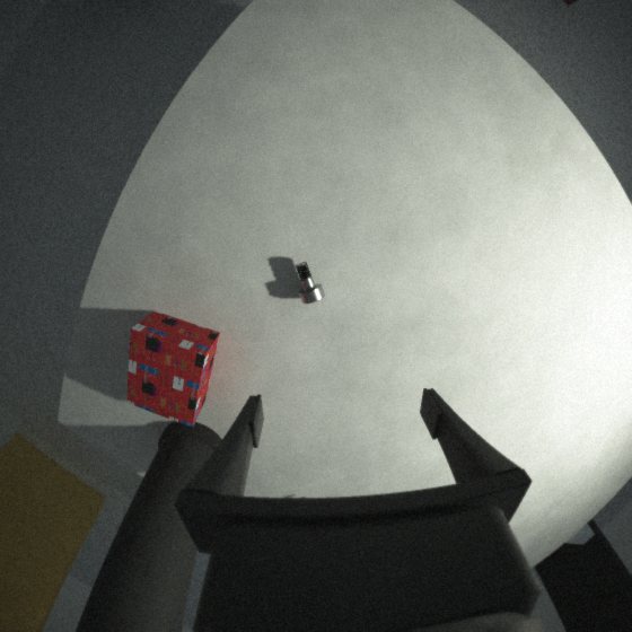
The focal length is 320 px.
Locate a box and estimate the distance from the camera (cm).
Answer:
(170, 367), 27.1 cm

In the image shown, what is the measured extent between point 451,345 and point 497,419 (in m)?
0.151

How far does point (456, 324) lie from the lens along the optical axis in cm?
32.5

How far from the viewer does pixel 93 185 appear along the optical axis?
0.881m

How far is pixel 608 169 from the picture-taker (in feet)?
0.860

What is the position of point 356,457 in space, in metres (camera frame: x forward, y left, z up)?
(0.381, -0.052, -0.183)

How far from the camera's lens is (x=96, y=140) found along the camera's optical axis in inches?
32.55

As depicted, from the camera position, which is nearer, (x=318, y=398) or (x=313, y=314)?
(x=313, y=314)

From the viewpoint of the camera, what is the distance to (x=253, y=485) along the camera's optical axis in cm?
39.5

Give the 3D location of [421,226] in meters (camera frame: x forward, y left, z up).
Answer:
(0.290, -0.103, 0.087)

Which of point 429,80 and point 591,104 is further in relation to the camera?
point 591,104

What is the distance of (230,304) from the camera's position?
0.310 metres

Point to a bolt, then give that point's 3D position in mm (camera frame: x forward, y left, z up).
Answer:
(308, 284), at (288, 7, 28)

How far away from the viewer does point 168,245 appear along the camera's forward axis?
0.944 feet

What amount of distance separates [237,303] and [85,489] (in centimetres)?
194.0

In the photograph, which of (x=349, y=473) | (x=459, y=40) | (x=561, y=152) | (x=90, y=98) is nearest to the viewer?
(x=459, y=40)

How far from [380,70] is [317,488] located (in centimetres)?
50.5

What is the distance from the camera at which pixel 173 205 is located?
27.5cm

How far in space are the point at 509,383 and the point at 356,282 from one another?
248mm
